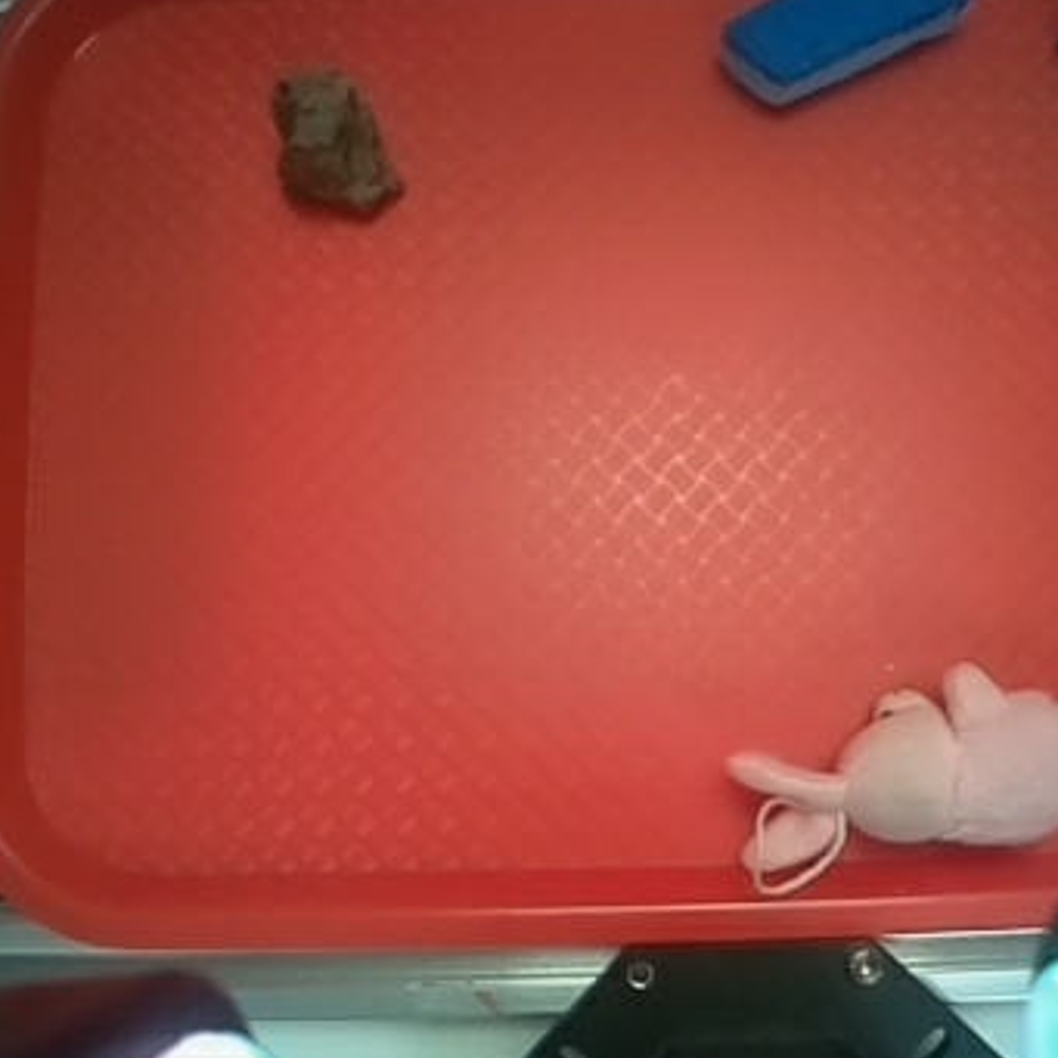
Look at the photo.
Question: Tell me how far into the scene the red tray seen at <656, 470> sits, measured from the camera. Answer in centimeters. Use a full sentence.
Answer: The red tray seen at <656, 470> sits 28.5 cm from the camera.

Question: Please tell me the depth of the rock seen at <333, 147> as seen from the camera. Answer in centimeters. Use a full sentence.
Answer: The rock seen at <333, 147> is at a depth of 26.1 cm.

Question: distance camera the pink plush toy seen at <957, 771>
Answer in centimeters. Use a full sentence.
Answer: The z-distance from the camera to the pink plush toy seen at <957, 771> is 26.0 cm.

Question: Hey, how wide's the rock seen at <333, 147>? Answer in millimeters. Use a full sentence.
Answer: In reality, the rock seen at <333, 147> is 29 mm wide.

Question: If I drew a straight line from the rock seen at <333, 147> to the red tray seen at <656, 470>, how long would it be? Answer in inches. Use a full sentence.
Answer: The segment joining the rock seen at <333, 147> and the red tray seen at <656, 470> has a length of 4.7 in.

